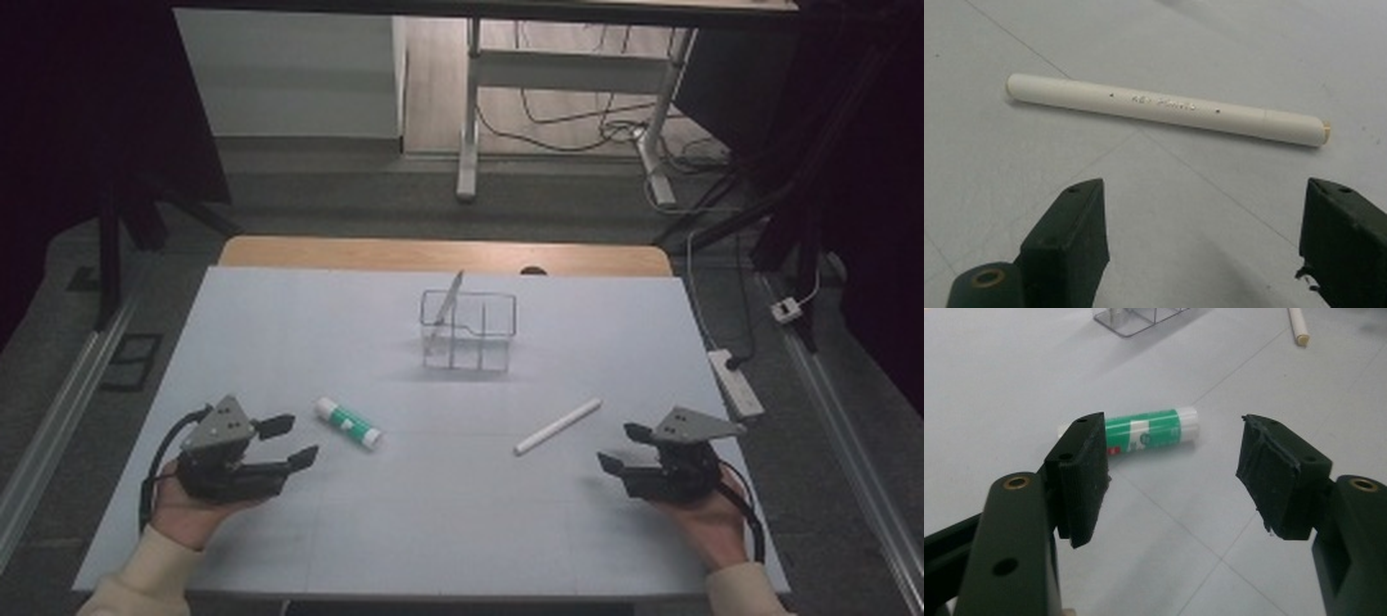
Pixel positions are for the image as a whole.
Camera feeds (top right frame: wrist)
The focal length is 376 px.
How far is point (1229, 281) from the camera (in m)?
0.13
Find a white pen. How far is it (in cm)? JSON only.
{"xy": [1166, 109], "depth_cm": 16.5}
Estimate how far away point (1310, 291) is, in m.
0.13
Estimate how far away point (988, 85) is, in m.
0.19
